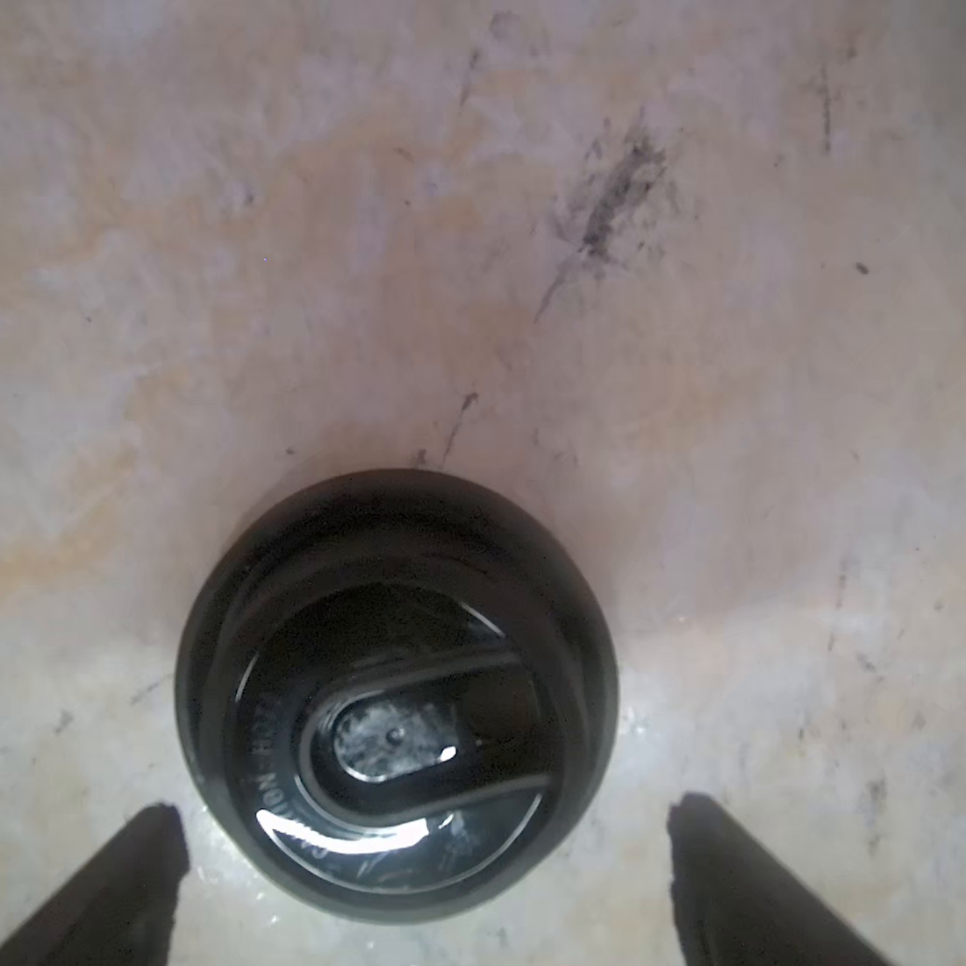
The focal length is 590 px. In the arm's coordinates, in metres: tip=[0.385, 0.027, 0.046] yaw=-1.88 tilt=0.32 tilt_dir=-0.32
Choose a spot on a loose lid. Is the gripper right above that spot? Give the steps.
Loose lid: at (397, 694)
Where the gripper would land: (423, 805)
Gap right in the image ≈ -0.005 m
Gap up in the image ≈ 0.019 m
Image right, in the arm's axes = (cos(yaw), sin(yaw)) = (cos(-1.88), sin(-1.88)) = (-0.304, -0.953)
Image up, in the arm's axes = (-sin(yaw), cos(yaw)) = (0.953, -0.304)
Move = gap right · image right + gap up · image up = -0.005 · (-0.304, -0.953) + 0.019 · (0.953, -0.304) = (0.020, -0.001) m
New position = tip + move = (0.385, 0.027) + (0.020, -0.001) = (0.405, 0.026) m
Distance to move = √(0.020² + (-0.001)²) = 0.02002 m
Lined up (within 0.02 m)? 0.02002 ≥ 0.02, so no
